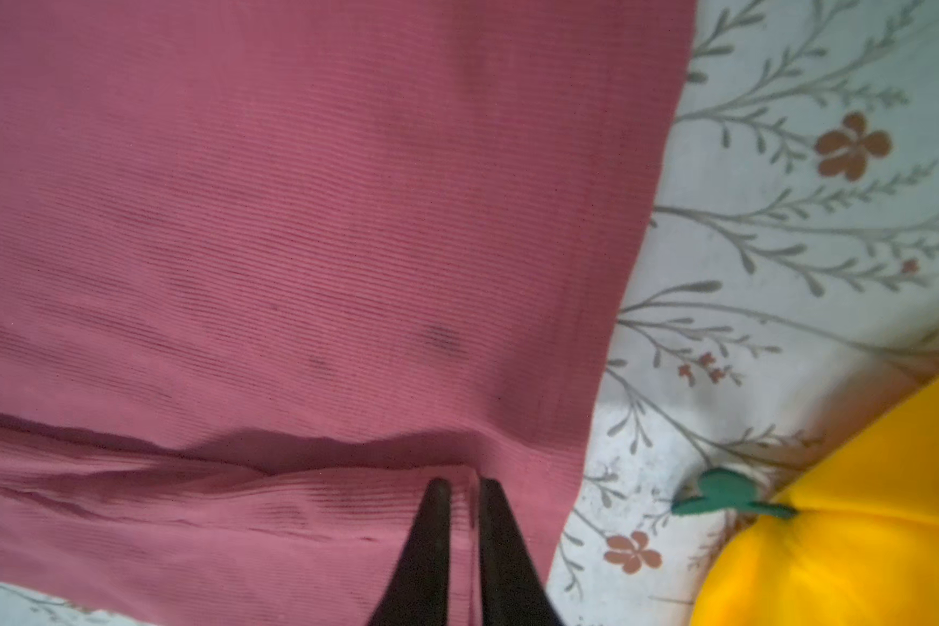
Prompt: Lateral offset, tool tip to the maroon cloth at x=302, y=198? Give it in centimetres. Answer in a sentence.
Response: It comes to 4.3 cm left.

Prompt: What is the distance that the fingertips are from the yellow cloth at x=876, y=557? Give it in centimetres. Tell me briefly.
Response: My estimate: 9.8 cm.

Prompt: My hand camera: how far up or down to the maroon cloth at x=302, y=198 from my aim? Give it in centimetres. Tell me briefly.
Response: 6.7 cm up relative to the gripper axis.

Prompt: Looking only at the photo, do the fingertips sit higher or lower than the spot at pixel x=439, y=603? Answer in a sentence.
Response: In the photo, the fingertips appear higher than the spot at pixel x=439, y=603.

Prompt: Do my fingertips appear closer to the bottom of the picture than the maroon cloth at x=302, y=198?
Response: Yes.

